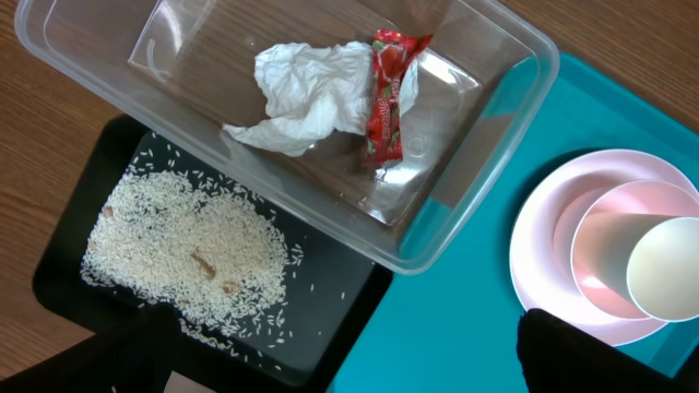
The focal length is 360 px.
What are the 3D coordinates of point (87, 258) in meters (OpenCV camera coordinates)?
(-0.250, 0.057, 0.333)

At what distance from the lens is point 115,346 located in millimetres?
70

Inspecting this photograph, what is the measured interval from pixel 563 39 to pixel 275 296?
35.9 centimetres

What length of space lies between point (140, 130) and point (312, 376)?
0.941 ft

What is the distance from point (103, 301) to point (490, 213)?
1.250 feet

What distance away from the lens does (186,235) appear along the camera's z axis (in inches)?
13.06

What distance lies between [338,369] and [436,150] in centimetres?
23.3

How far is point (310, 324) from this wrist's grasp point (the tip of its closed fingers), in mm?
272

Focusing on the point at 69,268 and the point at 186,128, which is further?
the point at 69,268

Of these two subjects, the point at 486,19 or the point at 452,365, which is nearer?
the point at 486,19

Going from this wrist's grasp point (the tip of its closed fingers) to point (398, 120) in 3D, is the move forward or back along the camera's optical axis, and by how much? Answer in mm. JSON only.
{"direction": "forward", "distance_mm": 164}

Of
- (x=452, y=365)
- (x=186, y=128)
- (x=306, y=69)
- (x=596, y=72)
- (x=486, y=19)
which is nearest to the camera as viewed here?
(x=486, y=19)

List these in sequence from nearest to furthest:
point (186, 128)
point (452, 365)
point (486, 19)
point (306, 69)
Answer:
point (486, 19)
point (186, 128)
point (306, 69)
point (452, 365)

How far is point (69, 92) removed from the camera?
319mm

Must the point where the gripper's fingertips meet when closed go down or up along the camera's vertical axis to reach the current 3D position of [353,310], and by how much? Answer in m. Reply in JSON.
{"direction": "down", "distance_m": 0.077}

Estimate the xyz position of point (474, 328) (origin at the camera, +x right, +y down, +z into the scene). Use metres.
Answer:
(0.123, 0.130, 0.352)

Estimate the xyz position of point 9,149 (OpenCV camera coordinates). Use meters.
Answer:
(-0.315, -0.045, 0.324)

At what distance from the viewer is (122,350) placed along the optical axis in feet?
0.235

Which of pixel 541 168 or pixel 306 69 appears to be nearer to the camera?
pixel 306 69

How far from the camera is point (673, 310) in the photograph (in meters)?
0.254

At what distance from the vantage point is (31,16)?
22.0cm

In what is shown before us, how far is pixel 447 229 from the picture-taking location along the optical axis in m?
0.244

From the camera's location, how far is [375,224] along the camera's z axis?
1.095ft

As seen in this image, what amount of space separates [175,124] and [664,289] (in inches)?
14.59

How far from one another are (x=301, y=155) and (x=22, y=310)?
0.313 m

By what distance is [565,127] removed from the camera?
0.330 m

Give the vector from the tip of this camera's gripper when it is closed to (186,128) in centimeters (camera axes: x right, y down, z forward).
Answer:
(-12.2, -8.6, 16.9)
